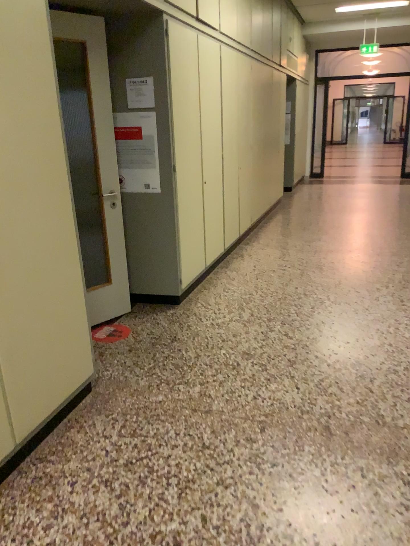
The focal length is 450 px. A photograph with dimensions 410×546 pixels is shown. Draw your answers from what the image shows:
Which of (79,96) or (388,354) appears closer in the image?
(388,354)

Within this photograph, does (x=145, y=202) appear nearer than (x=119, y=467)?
No

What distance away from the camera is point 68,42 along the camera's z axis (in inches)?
125

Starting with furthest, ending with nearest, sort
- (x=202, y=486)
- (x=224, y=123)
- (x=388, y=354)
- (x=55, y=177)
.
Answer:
(x=224, y=123) → (x=388, y=354) → (x=55, y=177) → (x=202, y=486)

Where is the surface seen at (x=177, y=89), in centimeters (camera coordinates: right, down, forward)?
(-20, -134, 342)

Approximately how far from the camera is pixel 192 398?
99.8 inches

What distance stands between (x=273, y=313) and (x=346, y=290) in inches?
33.2

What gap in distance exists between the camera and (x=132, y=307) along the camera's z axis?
3.79 m

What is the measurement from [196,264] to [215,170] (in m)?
0.98

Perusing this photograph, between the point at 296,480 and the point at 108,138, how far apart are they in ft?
8.28

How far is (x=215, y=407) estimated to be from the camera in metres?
2.45

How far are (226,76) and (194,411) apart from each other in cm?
343

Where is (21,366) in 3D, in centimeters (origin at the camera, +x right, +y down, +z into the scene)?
(-79, 43, 196)

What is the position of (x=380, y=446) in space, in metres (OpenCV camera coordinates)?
(0.83, 0.84, 2.13)

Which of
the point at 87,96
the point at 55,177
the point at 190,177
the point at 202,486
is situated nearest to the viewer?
the point at 202,486

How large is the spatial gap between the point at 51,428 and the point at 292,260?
3262 mm

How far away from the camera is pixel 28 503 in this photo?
6.10ft

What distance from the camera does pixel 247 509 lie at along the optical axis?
1809 millimetres

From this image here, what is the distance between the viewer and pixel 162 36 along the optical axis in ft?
10.5

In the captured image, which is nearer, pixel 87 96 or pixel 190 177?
pixel 87 96

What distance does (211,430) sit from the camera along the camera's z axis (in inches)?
89.3

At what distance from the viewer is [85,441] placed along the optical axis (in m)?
2.20

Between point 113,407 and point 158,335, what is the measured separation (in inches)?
35.3
